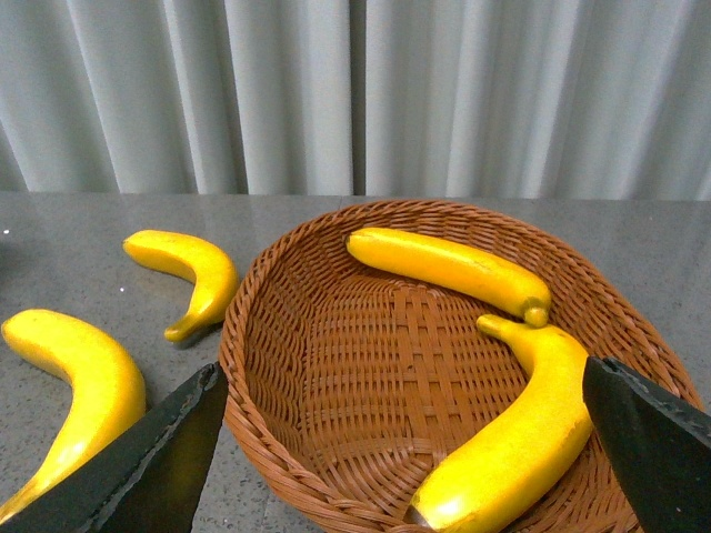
how far r the fingers from the loose bananas at x=77, y=383
[cm]

24.4 cm

